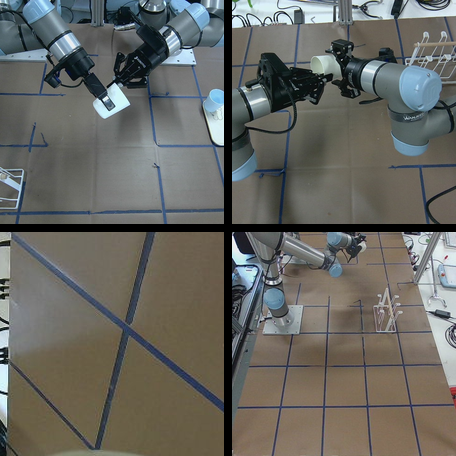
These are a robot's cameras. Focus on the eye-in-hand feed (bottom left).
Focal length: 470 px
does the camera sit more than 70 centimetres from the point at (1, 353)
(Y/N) Y
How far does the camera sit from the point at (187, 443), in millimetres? 543 millimetres
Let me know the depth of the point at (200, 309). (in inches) 18.1 inches
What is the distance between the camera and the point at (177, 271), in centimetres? 46.5 centimetres
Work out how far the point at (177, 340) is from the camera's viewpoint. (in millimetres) 497 millimetres
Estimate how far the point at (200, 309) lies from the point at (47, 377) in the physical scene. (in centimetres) 34.5 centimetres
